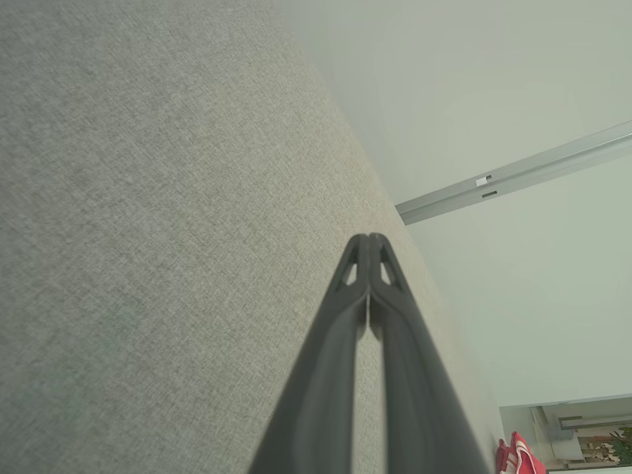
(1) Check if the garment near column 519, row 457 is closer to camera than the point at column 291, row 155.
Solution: No.
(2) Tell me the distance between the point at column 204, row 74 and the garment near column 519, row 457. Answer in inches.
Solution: The distance is about 25.8 in.
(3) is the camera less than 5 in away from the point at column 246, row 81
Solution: No.
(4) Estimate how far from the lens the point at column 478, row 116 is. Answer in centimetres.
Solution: It's about 61.3 cm away.
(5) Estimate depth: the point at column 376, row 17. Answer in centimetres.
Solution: Close to 57.1 cm.
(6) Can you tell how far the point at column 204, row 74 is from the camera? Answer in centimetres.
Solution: Approximately 21.5 cm.
